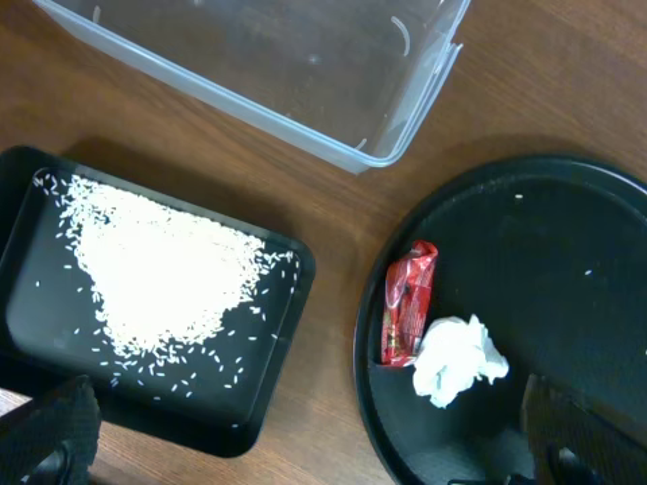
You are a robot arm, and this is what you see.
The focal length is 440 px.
Distance between end-effector fingertips and the red snack wrapper at [410, 271]? Reply in plain English. The separation between the fingertips and the red snack wrapper at [410, 271] measures 29.6 cm.
Please find the distance between the white napkin at [461, 357] and the gripper's fingertips. Reply in plain English. The Euclidean distance from the gripper fingertips to the white napkin at [461, 357] is 31.1 cm.
Robot, is the black tray at [3, 341] under 89 cm from your finger tips? yep
